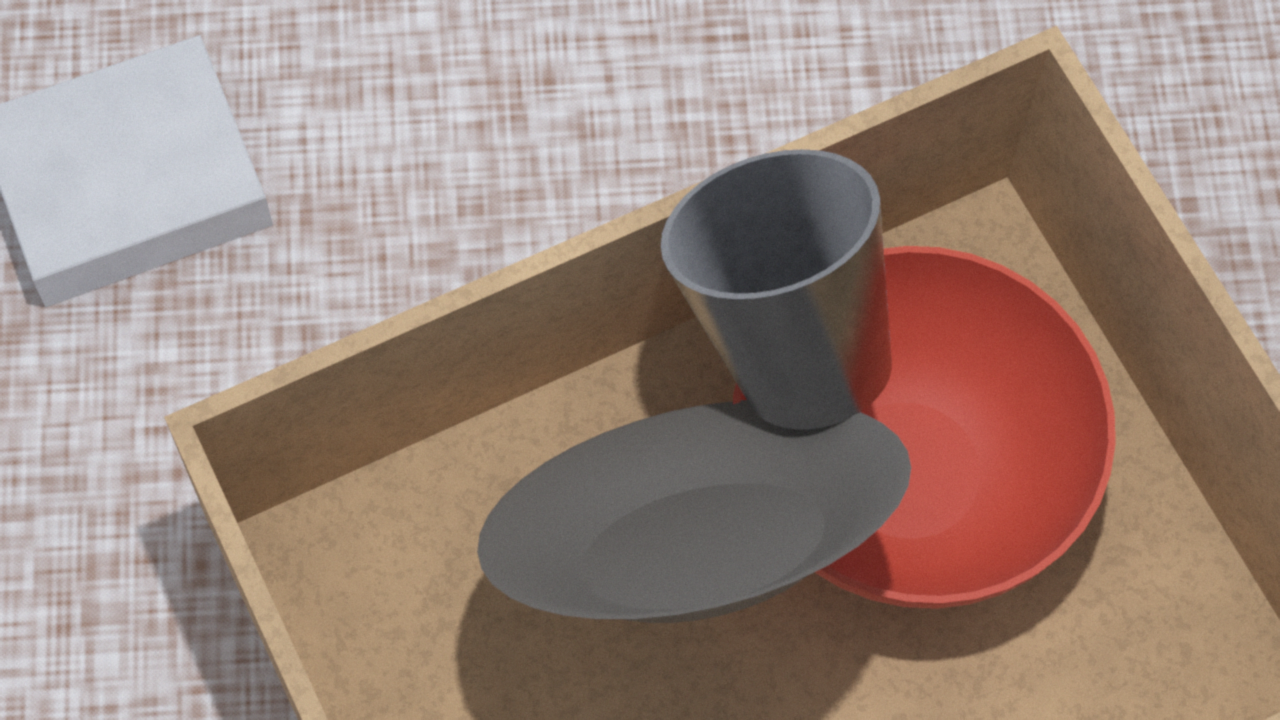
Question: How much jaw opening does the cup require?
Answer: 79 mm

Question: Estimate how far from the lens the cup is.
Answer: 1045 mm

